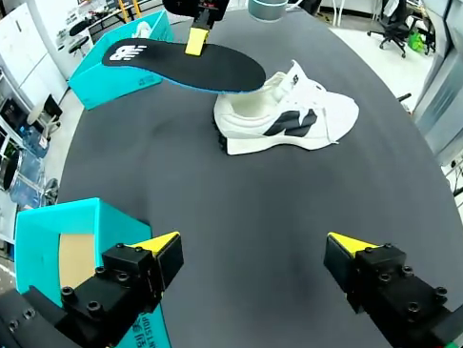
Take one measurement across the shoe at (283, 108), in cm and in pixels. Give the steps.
True size ≈ 13.1 cm
Opposite edges: (273, 76), (296, 145)
Apparent size = √((296 − 273)² + (145 − 76)²) = 73 px
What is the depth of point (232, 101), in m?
0.320
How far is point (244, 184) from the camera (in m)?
0.346
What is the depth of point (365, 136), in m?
0.390
